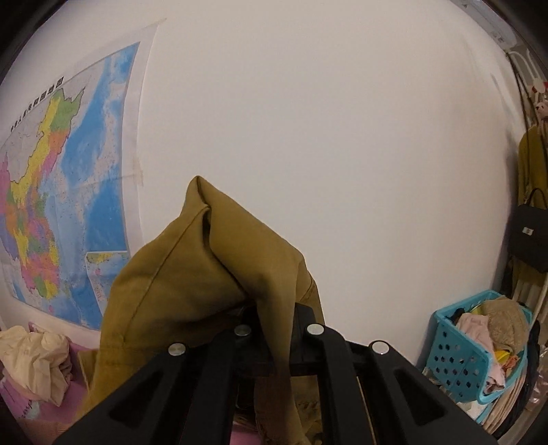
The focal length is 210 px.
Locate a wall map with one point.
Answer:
(65, 192)

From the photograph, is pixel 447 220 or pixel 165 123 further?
pixel 447 220

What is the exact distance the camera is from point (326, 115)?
28.5 cm

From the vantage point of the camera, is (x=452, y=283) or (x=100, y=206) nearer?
(x=100, y=206)

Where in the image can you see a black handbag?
[529, 236]

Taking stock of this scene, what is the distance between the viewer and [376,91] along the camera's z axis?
286 mm

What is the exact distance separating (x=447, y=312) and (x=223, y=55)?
72.9cm

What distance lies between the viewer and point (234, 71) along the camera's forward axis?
0.252 m

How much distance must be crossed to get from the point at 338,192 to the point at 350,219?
0.047m

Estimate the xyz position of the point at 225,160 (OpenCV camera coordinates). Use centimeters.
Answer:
(-7.1, -10.2, 27.9)

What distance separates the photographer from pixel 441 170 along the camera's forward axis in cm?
33.1

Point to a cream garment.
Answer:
(38, 356)

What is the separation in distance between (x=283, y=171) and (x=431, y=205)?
0.310 meters

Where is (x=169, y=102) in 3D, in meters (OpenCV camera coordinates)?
(-0.163, -0.200, 0.247)

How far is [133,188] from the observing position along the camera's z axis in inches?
10.12

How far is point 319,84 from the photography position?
0.273 metres

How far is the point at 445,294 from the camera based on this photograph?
15.46 inches

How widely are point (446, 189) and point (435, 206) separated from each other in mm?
55

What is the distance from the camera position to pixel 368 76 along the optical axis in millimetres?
279

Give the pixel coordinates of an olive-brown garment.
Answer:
(192, 274)
